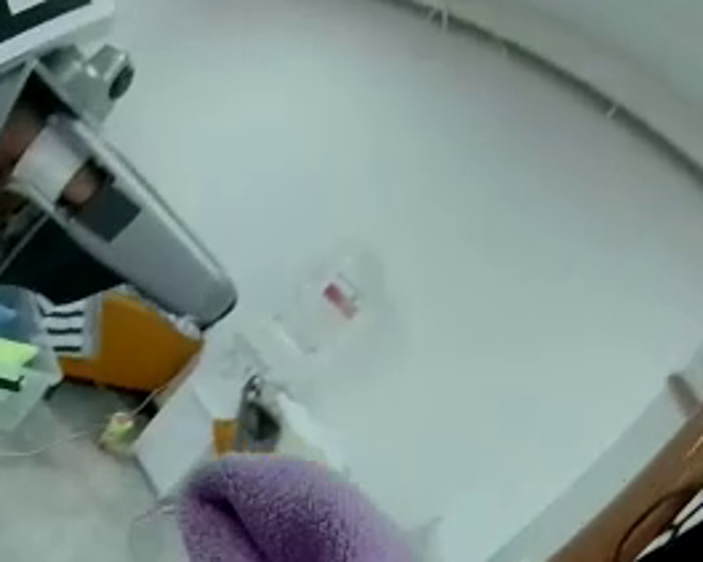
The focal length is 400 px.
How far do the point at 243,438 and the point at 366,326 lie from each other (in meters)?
0.791

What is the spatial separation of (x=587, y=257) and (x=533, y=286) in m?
0.270

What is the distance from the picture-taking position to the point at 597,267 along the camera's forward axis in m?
1.582

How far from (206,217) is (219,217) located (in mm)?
86

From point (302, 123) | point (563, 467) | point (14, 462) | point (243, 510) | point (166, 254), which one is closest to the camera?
point (243, 510)

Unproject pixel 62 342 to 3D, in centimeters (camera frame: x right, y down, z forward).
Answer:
(-104.2, 15.6, 126.3)

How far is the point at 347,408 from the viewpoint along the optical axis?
1.573 m

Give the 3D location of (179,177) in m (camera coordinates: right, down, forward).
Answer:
(-0.968, -0.638, 2.312)

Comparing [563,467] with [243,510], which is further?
[563,467]

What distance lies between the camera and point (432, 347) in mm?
1601

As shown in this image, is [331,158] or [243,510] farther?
[331,158]

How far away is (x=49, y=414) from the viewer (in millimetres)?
1251

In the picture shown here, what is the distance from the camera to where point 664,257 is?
1.538m

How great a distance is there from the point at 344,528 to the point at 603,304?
1.765m

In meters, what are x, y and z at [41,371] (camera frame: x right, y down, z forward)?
(-0.964, 0.215, 1.040)

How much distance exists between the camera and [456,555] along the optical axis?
3.587 feet

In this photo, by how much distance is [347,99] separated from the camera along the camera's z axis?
2.199 m

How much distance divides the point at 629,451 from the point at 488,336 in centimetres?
71.4

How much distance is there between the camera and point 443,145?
1.957 meters

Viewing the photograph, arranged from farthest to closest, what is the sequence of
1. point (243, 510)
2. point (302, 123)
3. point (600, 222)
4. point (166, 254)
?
point (302, 123), point (600, 222), point (166, 254), point (243, 510)

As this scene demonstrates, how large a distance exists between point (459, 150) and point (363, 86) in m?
0.665

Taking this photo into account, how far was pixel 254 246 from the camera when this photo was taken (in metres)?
1.990
